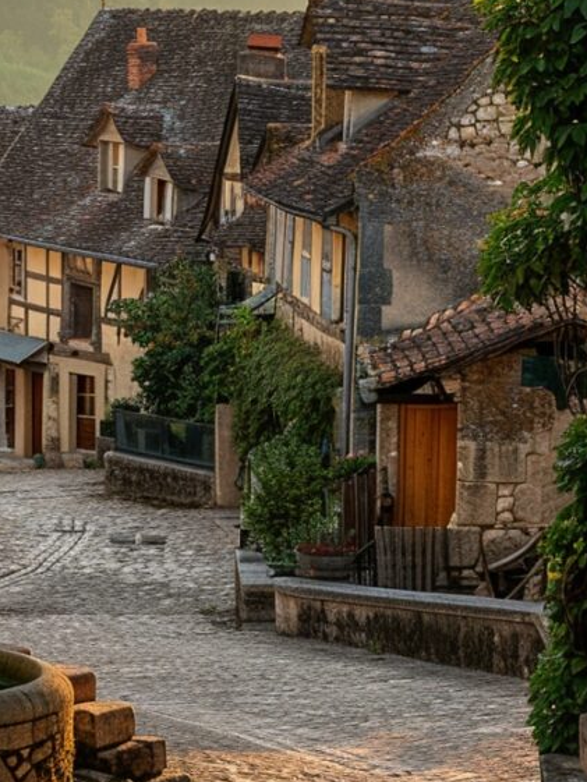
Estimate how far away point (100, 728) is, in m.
11.85
